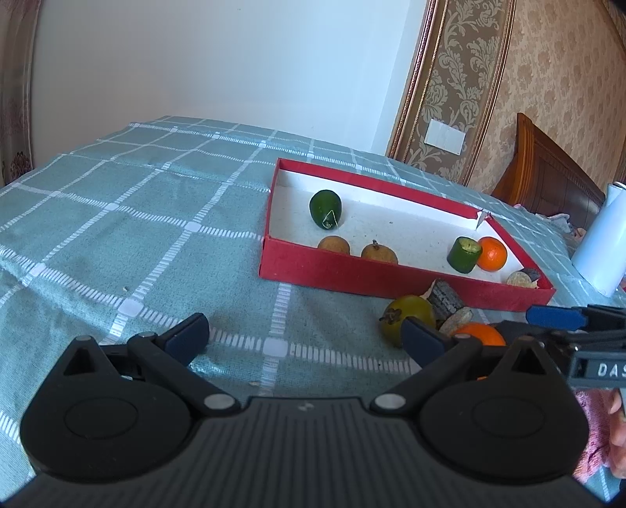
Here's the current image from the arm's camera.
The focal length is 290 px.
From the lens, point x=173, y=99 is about 70.2 centimeters away.
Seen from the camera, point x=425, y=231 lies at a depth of 33.1 centimeters.
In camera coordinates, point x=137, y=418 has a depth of 4.8 centimeters.
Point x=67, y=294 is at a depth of 13.5 centimeters.
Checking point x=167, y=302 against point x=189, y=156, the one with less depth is point x=167, y=302.
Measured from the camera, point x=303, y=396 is 13.0 centimeters away.
